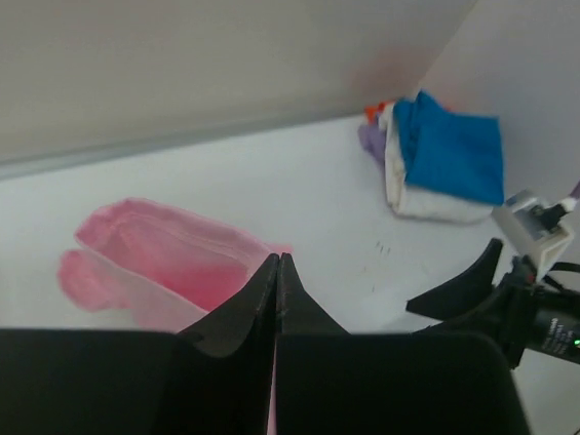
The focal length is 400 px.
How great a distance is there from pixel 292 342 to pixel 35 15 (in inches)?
21.94

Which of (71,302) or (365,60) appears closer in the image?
(71,302)

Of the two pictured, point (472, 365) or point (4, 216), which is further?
point (4, 216)

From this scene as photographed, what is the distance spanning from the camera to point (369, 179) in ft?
2.634

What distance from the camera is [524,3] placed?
2.326 feet

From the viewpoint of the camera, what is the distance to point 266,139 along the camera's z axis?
78.1 centimetres

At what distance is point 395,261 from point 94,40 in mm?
572

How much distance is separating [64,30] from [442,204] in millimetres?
649

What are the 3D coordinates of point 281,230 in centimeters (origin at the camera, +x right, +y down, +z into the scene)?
(-1.4, 2.2, 68.6)

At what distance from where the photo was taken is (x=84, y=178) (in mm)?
632

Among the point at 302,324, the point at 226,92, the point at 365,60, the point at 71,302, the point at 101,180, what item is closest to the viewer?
the point at 302,324

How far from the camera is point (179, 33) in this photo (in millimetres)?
550

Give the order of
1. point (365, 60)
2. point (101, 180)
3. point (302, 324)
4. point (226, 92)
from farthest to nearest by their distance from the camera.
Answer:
point (365, 60) → point (226, 92) → point (101, 180) → point (302, 324)

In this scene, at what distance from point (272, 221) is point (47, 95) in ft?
1.231

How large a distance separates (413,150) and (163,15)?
46.2 centimetres

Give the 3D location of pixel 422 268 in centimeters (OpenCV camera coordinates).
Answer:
(24.1, 9.2, 72.9)

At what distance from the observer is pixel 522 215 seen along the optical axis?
0.343m

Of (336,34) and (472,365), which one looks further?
(336,34)

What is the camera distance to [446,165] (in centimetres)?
71.9

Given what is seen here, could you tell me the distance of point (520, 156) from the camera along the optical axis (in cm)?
78.7

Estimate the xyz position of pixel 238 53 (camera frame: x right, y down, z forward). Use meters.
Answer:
(-0.080, -0.257, 0.629)

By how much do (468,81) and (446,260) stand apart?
0.392 m

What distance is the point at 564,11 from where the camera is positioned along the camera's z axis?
658 mm
